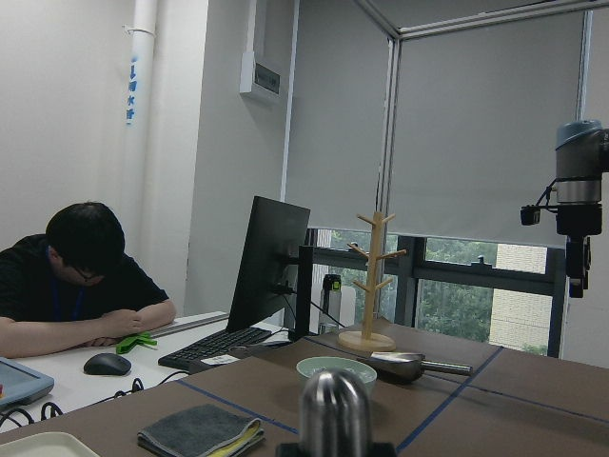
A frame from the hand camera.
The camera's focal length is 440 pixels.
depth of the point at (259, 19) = 272 centimetres
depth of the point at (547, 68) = 225 centimetres
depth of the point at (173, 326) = 158 centimetres
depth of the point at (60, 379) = 101 centimetres
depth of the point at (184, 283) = 239 centimetres
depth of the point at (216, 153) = 251 centimetres
